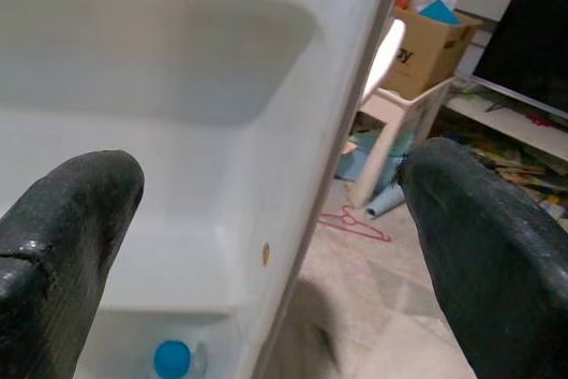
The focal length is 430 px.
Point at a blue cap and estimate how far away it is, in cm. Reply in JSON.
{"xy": [173, 354], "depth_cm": 35.0}
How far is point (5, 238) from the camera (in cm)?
6.1
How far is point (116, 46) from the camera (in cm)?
23.3
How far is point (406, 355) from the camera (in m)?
0.98
